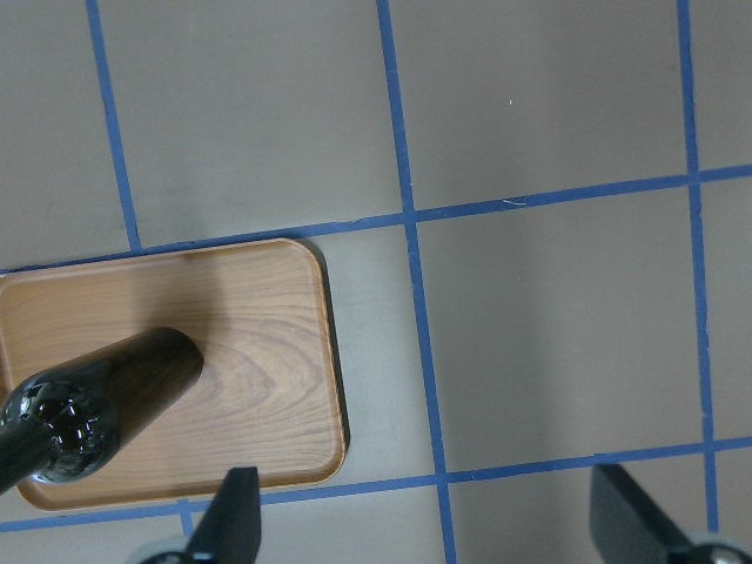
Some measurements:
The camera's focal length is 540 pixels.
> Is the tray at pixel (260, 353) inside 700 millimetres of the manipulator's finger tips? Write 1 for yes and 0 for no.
1
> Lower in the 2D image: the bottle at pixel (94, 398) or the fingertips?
The fingertips are lower in the 2D image.
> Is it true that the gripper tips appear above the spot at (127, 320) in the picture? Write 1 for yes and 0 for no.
0.
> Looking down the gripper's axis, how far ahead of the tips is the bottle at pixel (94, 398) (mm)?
I'd say 164 millimetres.
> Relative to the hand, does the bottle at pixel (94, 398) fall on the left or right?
Should be left.
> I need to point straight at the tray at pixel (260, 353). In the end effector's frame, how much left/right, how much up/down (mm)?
The in-plane displacement from the gripper axis to the tray at pixel (260, 353) amounts to 122 millimetres to the left and 42 millimetres down.
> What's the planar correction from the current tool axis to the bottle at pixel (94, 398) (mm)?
Move the gripper 185 millimetres to the left and 30 millimetres down.
